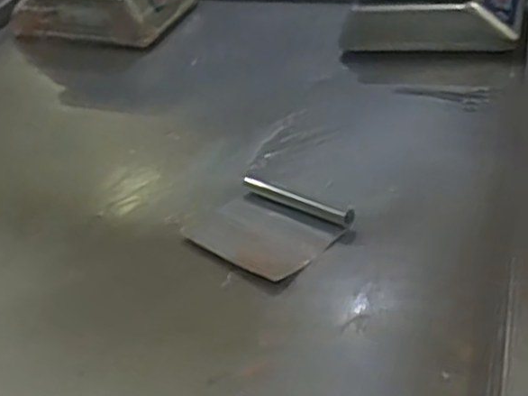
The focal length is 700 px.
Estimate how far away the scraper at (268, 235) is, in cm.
80.2
